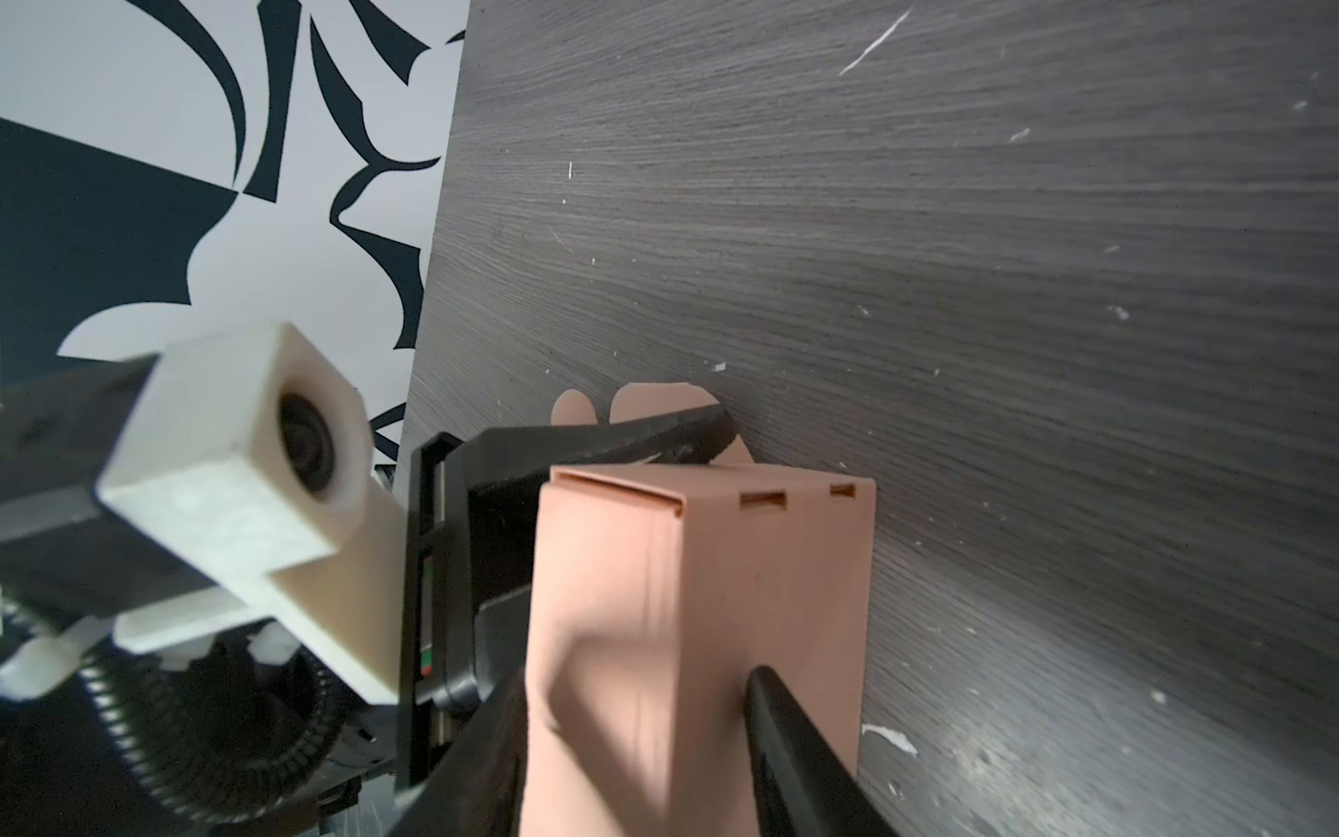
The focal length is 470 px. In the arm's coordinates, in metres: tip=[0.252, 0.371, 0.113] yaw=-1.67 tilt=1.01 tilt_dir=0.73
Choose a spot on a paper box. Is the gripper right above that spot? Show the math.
Paper box: pixel (696, 579)
Where the gripper would land: (852, 612)
Gap right in the image ≈ 0.017 m (measured parallel to the ground, though from here the point appears left of the landing spot)
Gap up in the image ≈ 0.023 m
Image right, in the arm's axes = (cos(yaw), sin(yaw)) = (cos(-1.67), sin(-1.67)) = (-0.099, -0.995)
Image up, in the arm's axes = (-sin(yaw), cos(yaw)) = (0.995, -0.099)
Move = gap right × image right + gap up × image up = 0.017 × (-0.099, -0.995) + 0.023 × (0.995, -0.099) = (0.021, -0.019) m
Goal = tip + move = (0.252, 0.371) + (0.021, -0.019) = (0.273, 0.352) m
Length of the move = √(0.021² + (-0.019)²) = 0.028 m
Lined up (within 0.02 m)? 0.028 ≥ 0.02, so no
